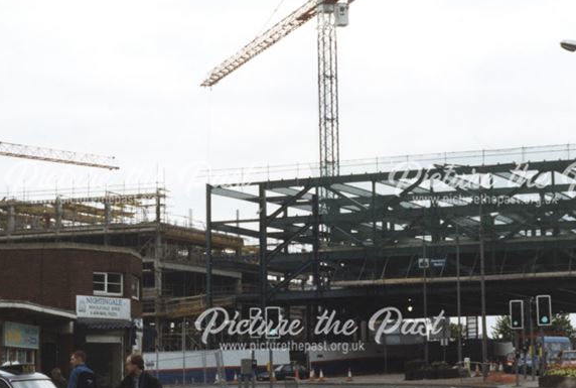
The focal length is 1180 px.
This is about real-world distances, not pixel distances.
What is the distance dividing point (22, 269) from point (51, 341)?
3216mm

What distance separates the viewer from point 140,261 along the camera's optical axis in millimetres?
52426

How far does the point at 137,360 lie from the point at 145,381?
0.30 meters

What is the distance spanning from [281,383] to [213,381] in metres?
7.77

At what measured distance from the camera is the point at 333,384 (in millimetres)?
66484

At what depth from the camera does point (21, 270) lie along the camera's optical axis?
152ft

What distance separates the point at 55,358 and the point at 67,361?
0.47m

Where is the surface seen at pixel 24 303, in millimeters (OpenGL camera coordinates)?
(-7922, -3303, -35837)

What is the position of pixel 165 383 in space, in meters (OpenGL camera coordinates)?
(-7.55, -11.69, -73.29)

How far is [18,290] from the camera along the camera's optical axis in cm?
4648

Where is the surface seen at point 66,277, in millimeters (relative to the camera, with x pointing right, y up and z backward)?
(-8700, -3290, -46833)

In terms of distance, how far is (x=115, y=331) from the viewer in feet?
156

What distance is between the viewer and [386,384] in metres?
61.9

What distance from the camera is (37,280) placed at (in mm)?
46679

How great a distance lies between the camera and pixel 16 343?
38.0 metres

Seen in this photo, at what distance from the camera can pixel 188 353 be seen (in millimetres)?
75554
